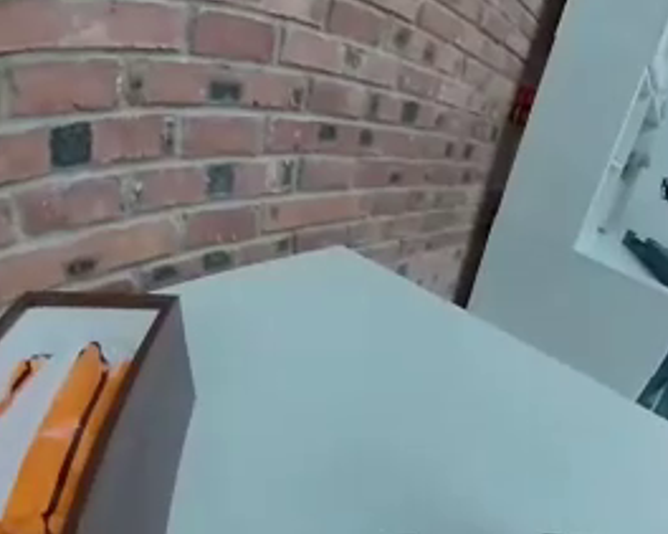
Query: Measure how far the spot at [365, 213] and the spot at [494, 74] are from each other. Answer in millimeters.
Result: Approximately 477 millimetres.
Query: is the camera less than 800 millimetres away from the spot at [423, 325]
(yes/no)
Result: yes
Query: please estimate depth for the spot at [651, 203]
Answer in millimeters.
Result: It's 1524 millimetres away.
